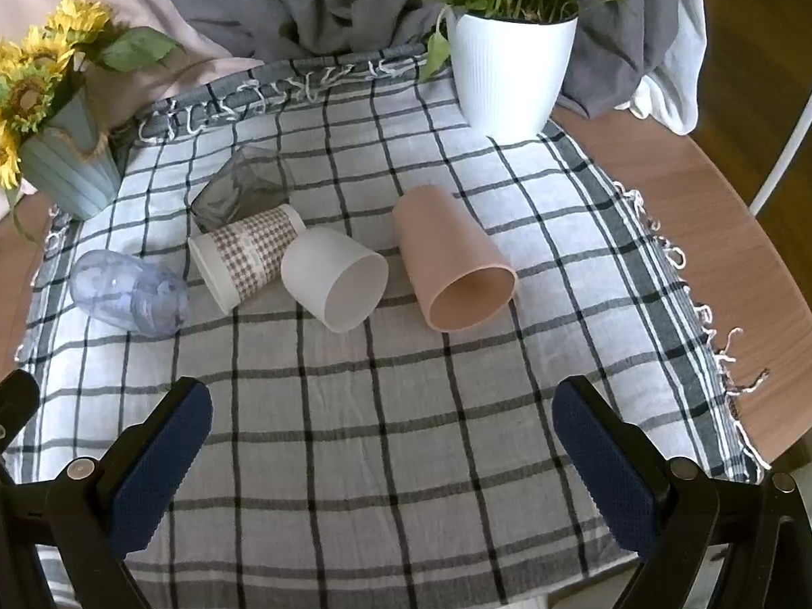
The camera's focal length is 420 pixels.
Input: Please check if the white cup @ (339, 279)'s width goes beyond 2 inches. Write 1 for yes and 0 for no.
Output: 1
Input: The frosted cup @ (459, 273): how long? Tell me briefly.
Output: Lengthwise, the frosted cup @ (459, 273) comes in at around 4.7 inches.
Input: Quick check: width of the frosted cup @ (459, 273)? Tell me briefly.
Output: Edge to edge, the frosted cup @ (459, 273) spans 2.6 inches.
Input: Looking at this photo, is the white potted plant @ (508, 44) or the white cup @ (339, 279) farther from where the picture was taken? Answer in a sentence.
Output: When the white potted plant @ (508, 44) and the white cup @ (339, 279) are compared by camera distance, the farther is the white potted plant.
